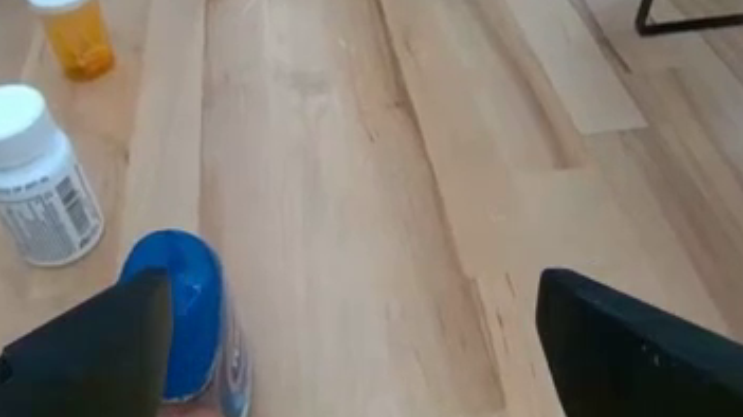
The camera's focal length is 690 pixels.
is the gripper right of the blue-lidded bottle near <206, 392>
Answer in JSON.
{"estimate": true}

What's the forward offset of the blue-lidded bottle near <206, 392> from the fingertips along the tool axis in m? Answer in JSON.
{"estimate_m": 0.116}

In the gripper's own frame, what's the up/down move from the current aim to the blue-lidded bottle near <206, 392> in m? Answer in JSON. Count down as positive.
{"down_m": 0.109}

